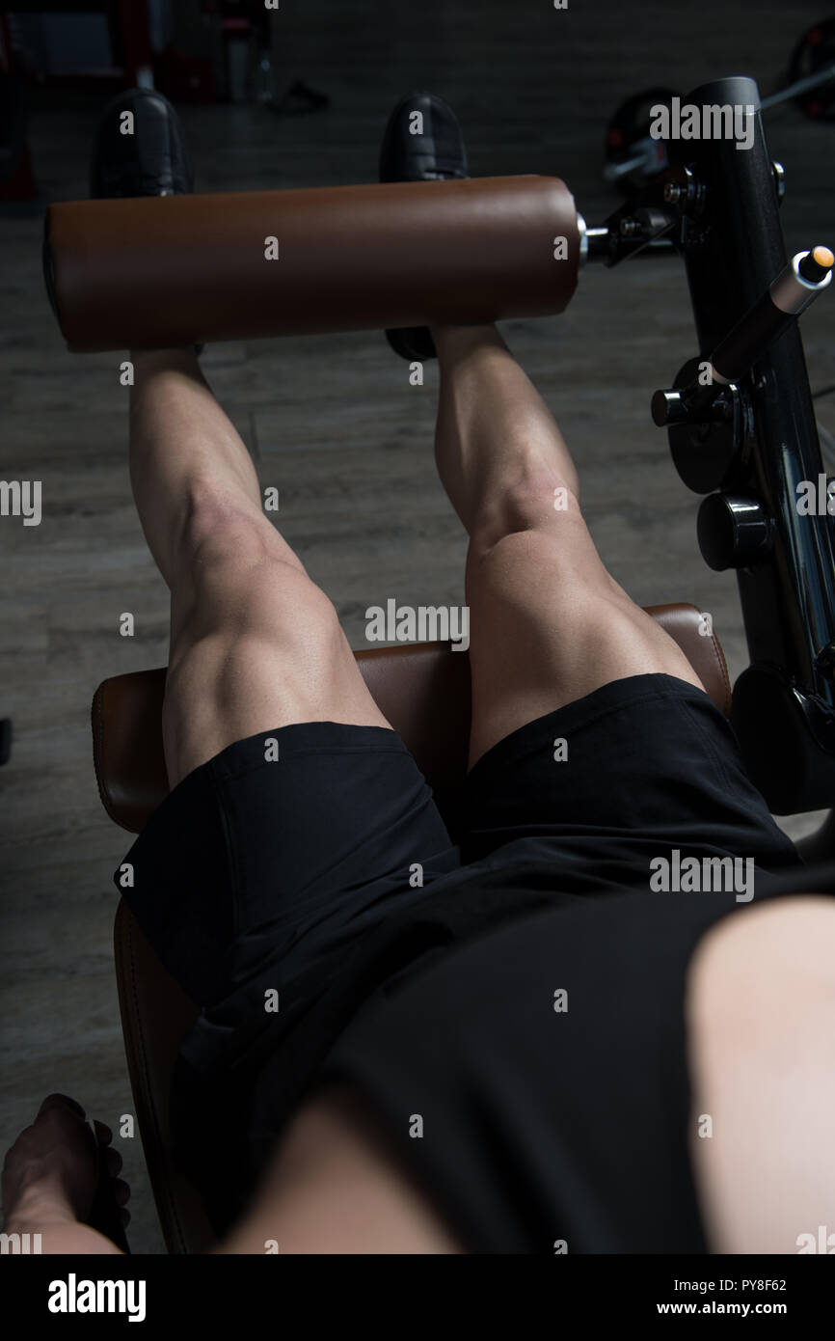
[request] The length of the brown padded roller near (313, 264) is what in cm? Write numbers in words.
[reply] thirty-eight centimetres
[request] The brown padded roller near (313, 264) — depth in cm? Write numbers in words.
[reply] one hundred sixteen centimetres
